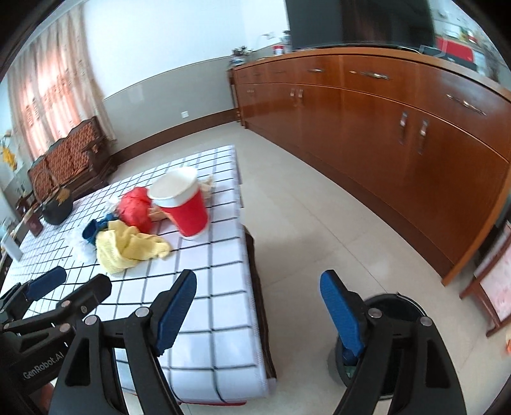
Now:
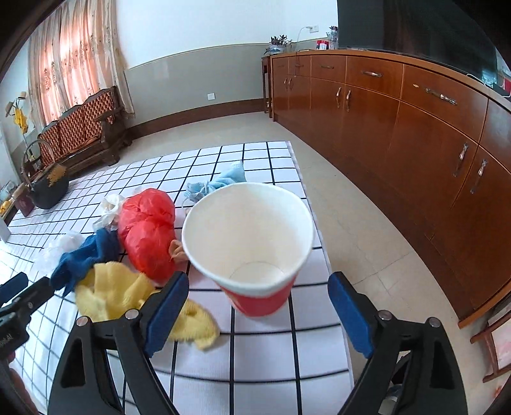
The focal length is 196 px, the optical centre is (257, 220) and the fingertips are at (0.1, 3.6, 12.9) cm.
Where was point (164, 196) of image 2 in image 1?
[145, 189]
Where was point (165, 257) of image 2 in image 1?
[146, 216]
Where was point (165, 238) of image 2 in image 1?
[145, 208]
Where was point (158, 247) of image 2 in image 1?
[141, 211]
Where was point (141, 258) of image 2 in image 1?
[133, 218]
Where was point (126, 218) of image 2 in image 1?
[124, 203]
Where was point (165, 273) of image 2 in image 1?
[147, 227]
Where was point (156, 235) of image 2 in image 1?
[140, 206]
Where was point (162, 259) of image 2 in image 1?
[144, 217]
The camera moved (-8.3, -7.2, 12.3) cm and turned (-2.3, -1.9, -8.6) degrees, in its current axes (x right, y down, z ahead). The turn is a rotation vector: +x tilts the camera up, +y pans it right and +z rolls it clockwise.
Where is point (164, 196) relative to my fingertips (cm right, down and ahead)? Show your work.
In image 1: (145, 189)
Lens distortion: too large to triangulate
Estimated depth ≈ 18.2 cm
Right of the camera ≈ -9.4 cm
Down from the camera ≈ -2.4 cm
Offset = (right, down, depth) - fingertips = (-9.4, -2.4, 18.2) - (0.1, 3.6, 12.9) = (-9.5, -6.0, 5.3) cm
Would the fingertips close on that exact spot? no
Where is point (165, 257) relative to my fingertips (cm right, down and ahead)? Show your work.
In image 1: (146, 216)
Lens distortion: too large to triangulate
Estimated depth ≈ 14.6 cm
Right of the camera ≈ -7.5 cm
Down from the camera ≈ 3.1 cm
Offset = (right, down, depth) - fingertips = (-7.5, 3.1, 14.6) - (0.1, 3.6, 12.9) = (-7.6, -0.5, 1.7) cm
Would the fingertips close on that exact spot? no
